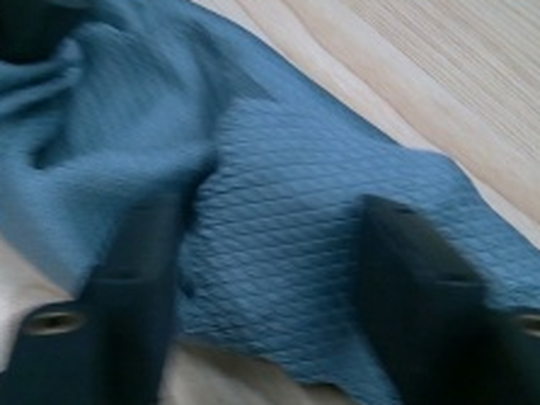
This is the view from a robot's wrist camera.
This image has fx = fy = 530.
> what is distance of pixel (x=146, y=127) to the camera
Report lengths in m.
0.126 m.
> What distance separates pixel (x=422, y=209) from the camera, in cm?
10.3 cm.
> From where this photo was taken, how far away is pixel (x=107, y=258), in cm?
7.3 cm.
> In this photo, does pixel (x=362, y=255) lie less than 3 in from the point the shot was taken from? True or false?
False.
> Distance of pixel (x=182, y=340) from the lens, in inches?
4.6 in.
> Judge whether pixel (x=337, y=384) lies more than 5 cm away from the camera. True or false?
True.
